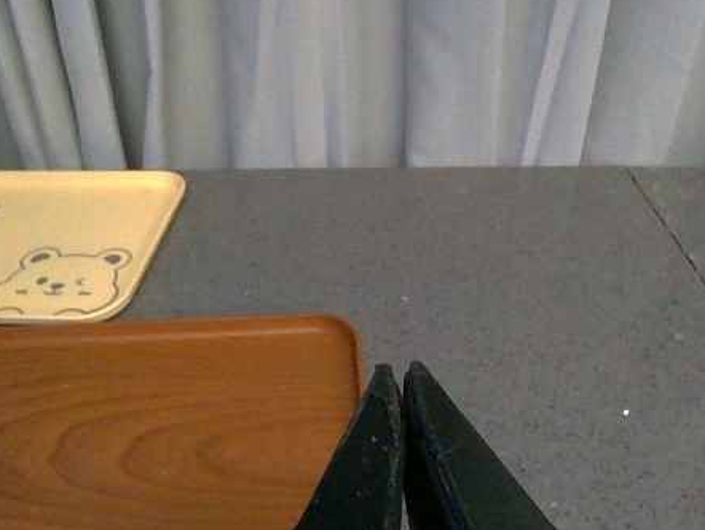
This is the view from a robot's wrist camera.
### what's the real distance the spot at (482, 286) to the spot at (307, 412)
roughly 7.4 inches

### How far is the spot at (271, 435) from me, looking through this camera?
roughly 15.6 inches

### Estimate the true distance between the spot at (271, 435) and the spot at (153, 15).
roughly 16.2 inches

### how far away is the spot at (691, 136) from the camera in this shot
roughly 26.4 inches

